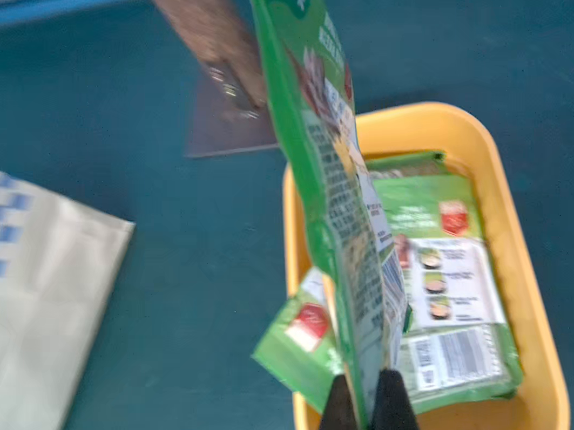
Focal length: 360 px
1. Guess how far the spot at (527,330) is from the lens. [cm] Tell me briefly.
Approximately 21.9 cm.
2. Guess how far the spot at (113,422) is from the lens. [cm] Tell me briefly.
Approximately 35.5 cm.
3. Guess how far the spot at (507,207) is from the lens. [cm] Tell me briefly.
Approximately 23.2 cm.
4. Guess how far the spot at (467,391) is from the lens. [cm] Tell me briefly.
Approximately 23.5 cm.
5. Guess how far the spot at (500,180) is from the lens. [cm] Tell me briefly.
Approximately 23.8 cm.
6. Guess how far the spot at (88,41) is from the lens. [cm] Tell me briefly.
Approximately 53.9 cm.
7. Now find how far the spot at (535,350) is from the spot at (500,180). [cm] Answer in a sentence.
It comes to 10.7 cm.
8. How far away from the viewer does the spot at (535,350) sit (cm)? Answer in a sentence.
Its depth is about 21.2 cm.
